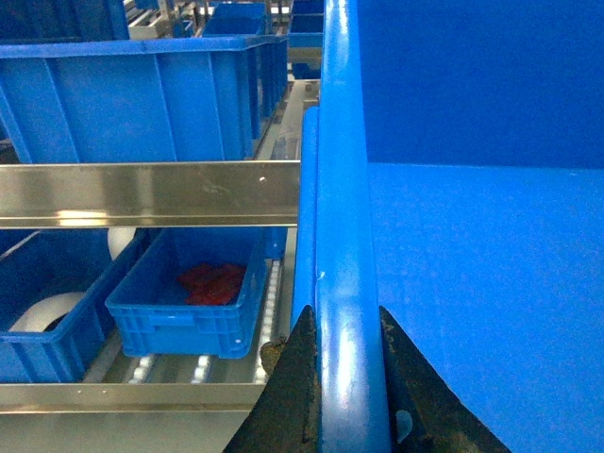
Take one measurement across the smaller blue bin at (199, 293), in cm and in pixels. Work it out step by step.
Physical span ≈ 36.2 cm
Edges: (113, 293), (262, 293)
Apparent span = 262 - 113 = 149 px
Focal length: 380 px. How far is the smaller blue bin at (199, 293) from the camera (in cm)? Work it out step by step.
Distance = focal length · physical span / apparent span = 380 · 36.2 / 149 = 92.3 cm
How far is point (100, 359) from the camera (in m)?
0.905
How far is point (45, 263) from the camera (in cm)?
107.5
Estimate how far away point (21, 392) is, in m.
0.811
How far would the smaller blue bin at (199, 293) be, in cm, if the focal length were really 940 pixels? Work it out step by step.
Distance = focal length · physical span / apparent span = 940 · 36.2 / 149 = 228.4 cm
